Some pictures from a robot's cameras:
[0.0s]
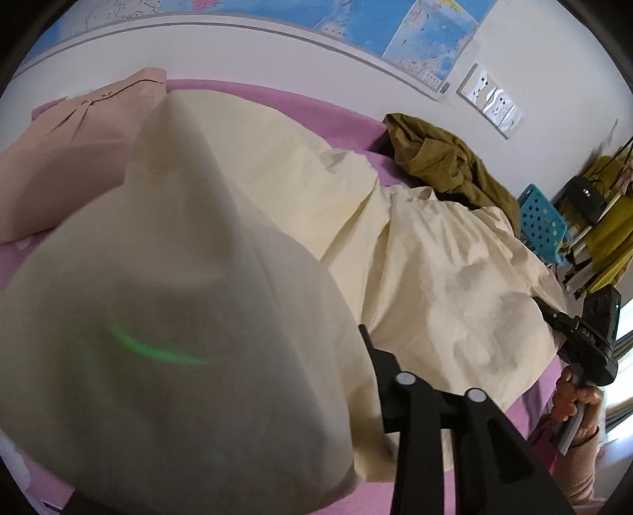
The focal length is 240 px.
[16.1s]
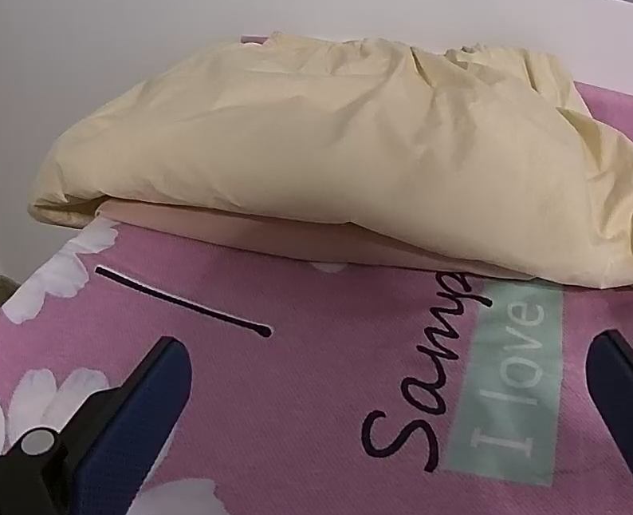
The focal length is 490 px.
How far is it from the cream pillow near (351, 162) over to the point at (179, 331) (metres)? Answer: About 0.127 meters, straight-line.
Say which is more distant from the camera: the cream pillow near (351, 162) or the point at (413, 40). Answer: I'd go with the point at (413, 40).
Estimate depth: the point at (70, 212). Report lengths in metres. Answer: I'd estimate 0.360 meters.
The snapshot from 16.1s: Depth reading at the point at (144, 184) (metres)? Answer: Maybe 0.292 meters.
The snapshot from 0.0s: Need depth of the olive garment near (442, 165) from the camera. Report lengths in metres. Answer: About 0.316 meters.
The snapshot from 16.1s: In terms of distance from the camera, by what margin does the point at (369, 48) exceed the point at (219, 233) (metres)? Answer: Something like 0.085 meters.
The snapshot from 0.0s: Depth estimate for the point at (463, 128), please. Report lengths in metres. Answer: Roughly 0.393 meters.
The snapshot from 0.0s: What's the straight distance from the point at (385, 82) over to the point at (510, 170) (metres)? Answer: approx 0.524 meters
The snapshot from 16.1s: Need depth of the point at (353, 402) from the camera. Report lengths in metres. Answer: Roughly 0.214 meters from the viewpoint.
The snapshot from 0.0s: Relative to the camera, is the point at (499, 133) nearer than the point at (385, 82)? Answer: no
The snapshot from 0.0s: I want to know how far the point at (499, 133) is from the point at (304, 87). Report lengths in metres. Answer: roughly 0.484 meters
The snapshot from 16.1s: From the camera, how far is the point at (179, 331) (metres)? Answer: Depth: 0.248 meters.
